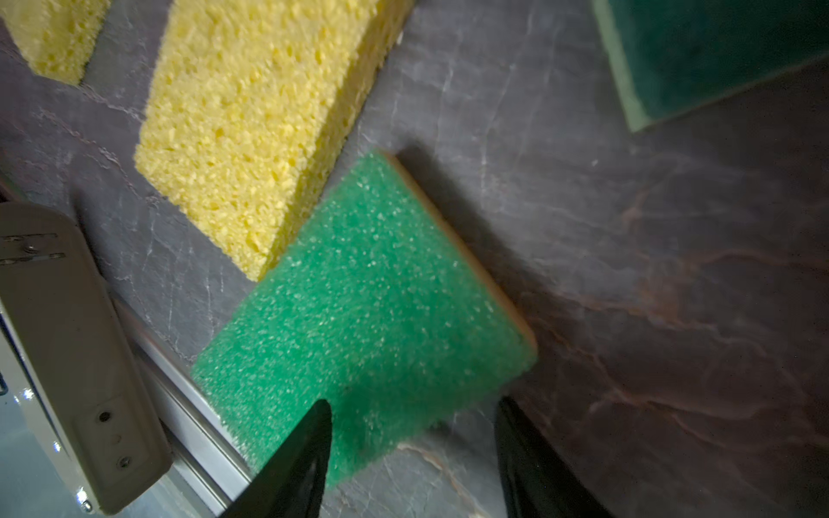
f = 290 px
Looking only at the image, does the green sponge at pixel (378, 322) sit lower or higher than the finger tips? Higher.
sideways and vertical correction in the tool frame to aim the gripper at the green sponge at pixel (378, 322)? Left 0.8 cm, then up 2.8 cm.
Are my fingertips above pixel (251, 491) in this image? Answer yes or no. Yes.
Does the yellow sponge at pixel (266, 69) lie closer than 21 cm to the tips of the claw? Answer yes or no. Yes.
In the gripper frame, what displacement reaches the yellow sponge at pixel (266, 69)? Left 4.4 cm, then up 9.5 cm, then forward 4.7 cm.
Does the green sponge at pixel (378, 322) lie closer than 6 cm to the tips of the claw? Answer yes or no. Yes.
